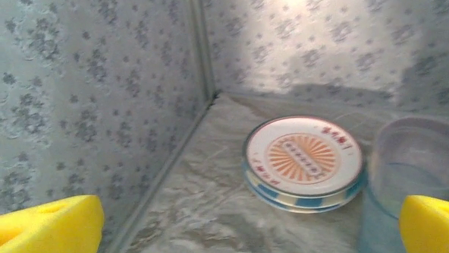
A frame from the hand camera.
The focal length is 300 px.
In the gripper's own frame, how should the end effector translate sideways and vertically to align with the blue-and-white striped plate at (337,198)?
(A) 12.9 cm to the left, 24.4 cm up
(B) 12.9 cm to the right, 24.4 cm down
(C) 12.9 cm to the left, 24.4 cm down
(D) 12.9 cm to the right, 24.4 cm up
B
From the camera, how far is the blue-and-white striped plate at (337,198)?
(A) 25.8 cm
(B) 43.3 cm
B
